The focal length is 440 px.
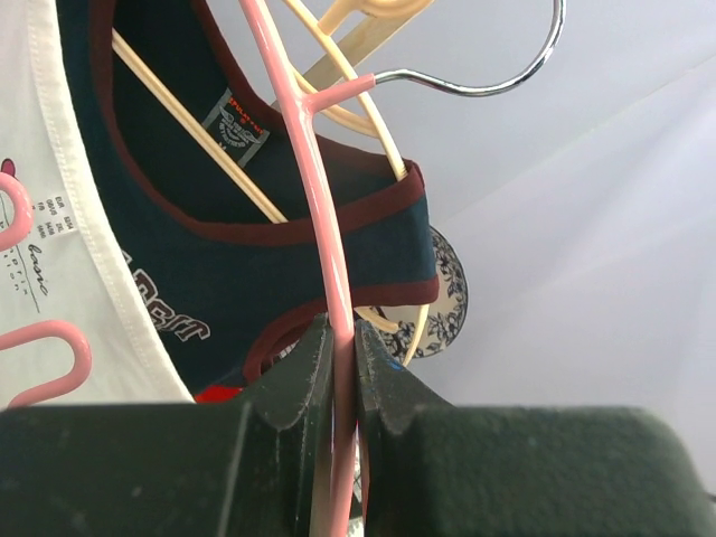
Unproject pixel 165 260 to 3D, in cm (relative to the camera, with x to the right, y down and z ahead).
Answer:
(-14.4, -1.0, 34.2)

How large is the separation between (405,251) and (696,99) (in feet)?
2.476

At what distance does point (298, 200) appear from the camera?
1.041 ft

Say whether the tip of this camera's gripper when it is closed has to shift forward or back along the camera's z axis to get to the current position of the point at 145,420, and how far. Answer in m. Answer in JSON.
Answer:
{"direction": "back", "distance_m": 0.116}

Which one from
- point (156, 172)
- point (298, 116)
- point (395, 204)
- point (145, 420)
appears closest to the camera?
point (145, 420)

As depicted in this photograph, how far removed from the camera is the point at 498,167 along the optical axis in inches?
34.92

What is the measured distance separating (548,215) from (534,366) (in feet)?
0.991

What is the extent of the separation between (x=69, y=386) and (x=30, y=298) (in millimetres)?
41

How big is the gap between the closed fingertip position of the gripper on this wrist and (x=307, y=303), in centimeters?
19.4

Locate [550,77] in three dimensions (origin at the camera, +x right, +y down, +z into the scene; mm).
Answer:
(325, -313, 699)

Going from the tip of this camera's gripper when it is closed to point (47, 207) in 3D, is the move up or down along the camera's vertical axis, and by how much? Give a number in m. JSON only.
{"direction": "up", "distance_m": 0.044}

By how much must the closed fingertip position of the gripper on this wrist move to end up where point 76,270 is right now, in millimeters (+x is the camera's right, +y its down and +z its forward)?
(-111, -19, 30)

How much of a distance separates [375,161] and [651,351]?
2.277 feet

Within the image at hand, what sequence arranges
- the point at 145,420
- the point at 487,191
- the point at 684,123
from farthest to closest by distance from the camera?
the point at 487,191
the point at 684,123
the point at 145,420

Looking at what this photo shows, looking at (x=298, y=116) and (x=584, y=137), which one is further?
(x=584, y=137)

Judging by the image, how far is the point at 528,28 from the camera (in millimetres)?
605

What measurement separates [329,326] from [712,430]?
0.821m

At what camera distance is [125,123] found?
1.018 ft

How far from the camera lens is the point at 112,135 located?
1.016 ft

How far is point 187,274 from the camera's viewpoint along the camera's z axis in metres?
0.345

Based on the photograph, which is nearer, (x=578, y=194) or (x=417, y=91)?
(x=417, y=91)

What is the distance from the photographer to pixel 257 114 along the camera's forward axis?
30.3 cm

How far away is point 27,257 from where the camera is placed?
0.180 m

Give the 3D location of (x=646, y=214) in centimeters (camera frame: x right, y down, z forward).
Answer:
(52.2, -10.3, 76.3)

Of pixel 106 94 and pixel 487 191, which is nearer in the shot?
pixel 106 94

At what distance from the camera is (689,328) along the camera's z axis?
704mm

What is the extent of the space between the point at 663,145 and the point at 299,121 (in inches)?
34.02
